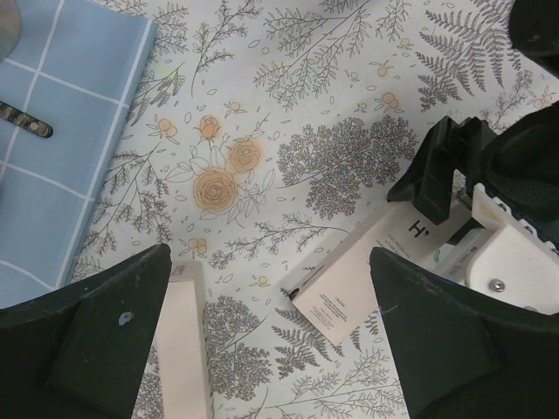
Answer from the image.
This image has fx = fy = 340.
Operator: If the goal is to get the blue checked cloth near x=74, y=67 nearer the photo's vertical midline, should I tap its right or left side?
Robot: Left
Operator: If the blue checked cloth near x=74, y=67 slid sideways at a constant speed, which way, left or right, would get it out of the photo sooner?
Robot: Left
